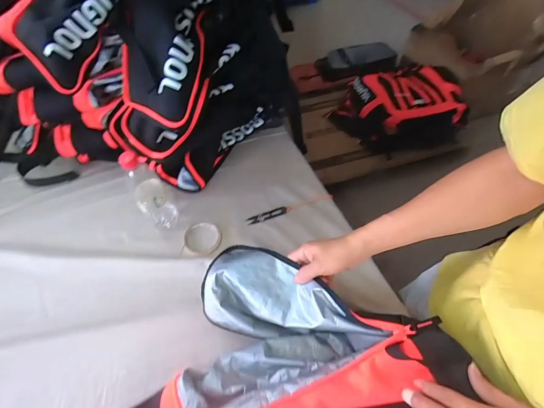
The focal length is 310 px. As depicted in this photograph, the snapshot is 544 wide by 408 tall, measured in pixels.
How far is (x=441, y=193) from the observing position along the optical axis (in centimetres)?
45.6

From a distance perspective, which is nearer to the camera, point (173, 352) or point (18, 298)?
point (173, 352)

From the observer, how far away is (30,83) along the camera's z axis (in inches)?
25.87

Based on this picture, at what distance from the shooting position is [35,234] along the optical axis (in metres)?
0.703

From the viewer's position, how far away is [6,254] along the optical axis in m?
0.677

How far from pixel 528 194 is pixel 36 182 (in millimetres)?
1035

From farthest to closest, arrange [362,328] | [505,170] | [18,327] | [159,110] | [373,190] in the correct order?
[373,190]
[18,327]
[159,110]
[362,328]
[505,170]

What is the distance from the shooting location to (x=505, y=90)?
5.676 ft

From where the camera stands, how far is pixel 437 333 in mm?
457

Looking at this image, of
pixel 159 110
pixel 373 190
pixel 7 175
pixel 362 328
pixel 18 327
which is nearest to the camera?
pixel 362 328

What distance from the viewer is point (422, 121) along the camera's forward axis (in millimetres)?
1537

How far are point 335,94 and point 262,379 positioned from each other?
169.8 centimetres

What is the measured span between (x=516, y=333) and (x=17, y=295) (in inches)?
34.37

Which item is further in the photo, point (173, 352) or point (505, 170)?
point (173, 352)

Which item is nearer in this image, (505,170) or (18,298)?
(505,170)

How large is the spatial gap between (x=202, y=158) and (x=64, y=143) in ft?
1.179

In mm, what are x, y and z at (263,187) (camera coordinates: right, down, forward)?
(-23, -43, 780)

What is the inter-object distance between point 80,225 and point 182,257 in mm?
277

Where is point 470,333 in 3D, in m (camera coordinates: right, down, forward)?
(0.309, 0.203, 0.494)

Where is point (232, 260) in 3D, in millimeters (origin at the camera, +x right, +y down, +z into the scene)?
(-74, 104, 558)

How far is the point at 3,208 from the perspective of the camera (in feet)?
2.471

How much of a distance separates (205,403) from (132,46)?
59.3 cm

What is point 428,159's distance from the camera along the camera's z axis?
161.4 centimetres
